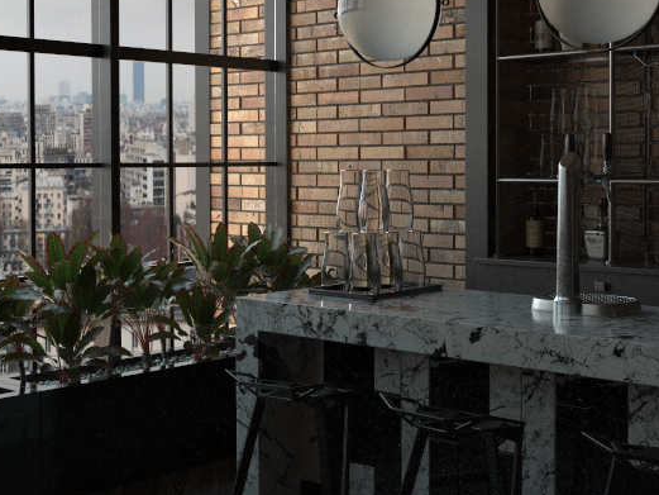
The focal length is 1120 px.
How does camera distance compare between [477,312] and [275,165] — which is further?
[275,165]

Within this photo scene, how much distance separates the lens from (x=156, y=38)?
5.44 meters

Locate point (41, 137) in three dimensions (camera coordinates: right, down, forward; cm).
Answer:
(-130, -49, 494)

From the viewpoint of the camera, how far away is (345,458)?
325cm

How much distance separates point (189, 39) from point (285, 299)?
2.36 m

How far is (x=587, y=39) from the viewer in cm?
320

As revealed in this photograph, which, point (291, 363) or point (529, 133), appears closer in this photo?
point (291, 363)

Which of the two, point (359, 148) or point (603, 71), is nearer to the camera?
point (603, 71)

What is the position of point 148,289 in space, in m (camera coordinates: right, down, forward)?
(-0.78, 0.18, 4.80)

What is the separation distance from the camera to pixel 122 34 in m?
5.27

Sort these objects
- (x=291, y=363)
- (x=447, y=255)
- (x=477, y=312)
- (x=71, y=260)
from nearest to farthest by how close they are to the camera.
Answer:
(x=477, y=312) → (x=291, y=363) → (x=71, y=260) → (x=447, y=255)

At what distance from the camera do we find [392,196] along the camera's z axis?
3.83 meters

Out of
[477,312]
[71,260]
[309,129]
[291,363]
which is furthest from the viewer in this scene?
[309,129]

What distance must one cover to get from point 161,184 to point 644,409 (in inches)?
120

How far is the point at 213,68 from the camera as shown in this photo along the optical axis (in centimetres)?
575

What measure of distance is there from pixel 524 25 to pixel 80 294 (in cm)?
257

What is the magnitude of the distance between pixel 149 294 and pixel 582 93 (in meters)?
2.15

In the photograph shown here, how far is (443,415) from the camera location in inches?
119

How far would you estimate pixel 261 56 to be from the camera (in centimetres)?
602

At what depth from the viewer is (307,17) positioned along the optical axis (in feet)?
19.6

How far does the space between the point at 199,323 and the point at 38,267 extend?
2.86 feet

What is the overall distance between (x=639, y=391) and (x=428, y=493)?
0.78 metres

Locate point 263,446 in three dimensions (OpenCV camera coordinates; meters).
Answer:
(-0.22, 0.65, 3.71)
